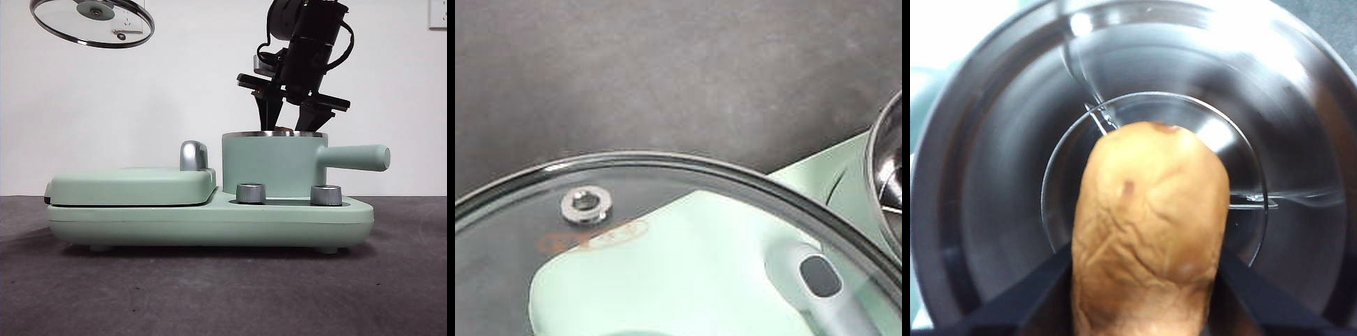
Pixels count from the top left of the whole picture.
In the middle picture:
What's the camera depth reading for point x=668, y=4?
0.586 m

For this image, is point x=832, y=54 less than 1 m away from the camera?
yes

Depth of point x=623, y=11 minus depth of point x=486, y=167?
0.084 m

how far point x=666, y=76 from point x=832, y=54
0.143 m

